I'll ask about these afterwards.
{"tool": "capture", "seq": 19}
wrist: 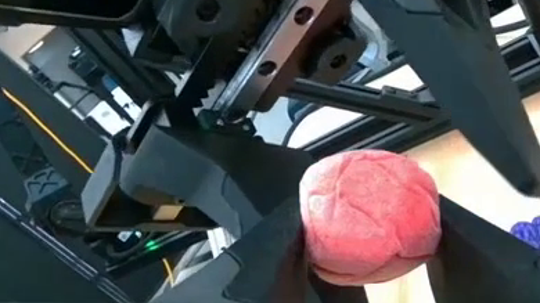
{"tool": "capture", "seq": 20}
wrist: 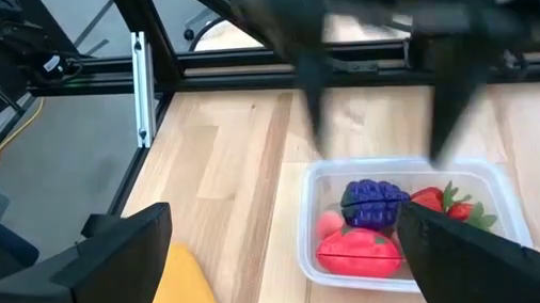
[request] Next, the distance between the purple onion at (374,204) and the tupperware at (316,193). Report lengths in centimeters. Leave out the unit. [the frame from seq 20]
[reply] 5.5
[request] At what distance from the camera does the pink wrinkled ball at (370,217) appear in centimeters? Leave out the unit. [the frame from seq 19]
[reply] 8.4
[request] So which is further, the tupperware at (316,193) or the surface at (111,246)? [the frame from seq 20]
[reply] tupperware at (316,193)
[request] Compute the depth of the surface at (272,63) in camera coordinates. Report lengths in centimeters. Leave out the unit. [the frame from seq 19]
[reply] 14.2
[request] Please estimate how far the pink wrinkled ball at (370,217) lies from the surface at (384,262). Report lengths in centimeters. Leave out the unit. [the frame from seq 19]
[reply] 0.9
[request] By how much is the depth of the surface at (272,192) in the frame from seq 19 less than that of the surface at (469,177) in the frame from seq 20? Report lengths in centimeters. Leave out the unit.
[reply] 19.3
